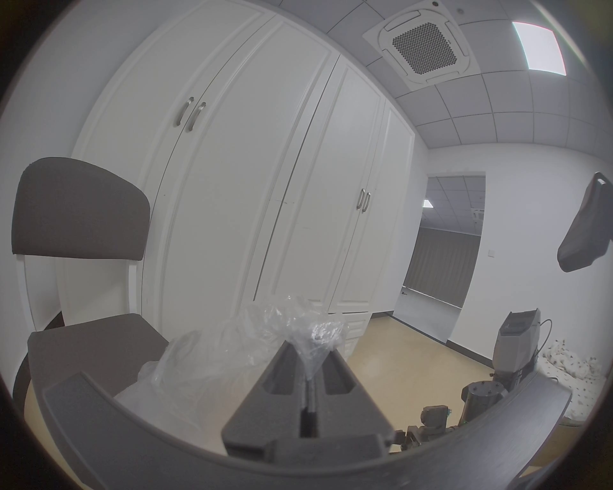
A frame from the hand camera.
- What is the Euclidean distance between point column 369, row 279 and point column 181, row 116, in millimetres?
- 1137 mm.
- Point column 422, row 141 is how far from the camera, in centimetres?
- 199.7 cm.
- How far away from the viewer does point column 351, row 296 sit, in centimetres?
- 88.6 cm.
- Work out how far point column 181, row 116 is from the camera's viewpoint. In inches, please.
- 13.6 in.
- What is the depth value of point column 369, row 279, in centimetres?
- 94.1 cm.
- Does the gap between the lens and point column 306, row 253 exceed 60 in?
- No.
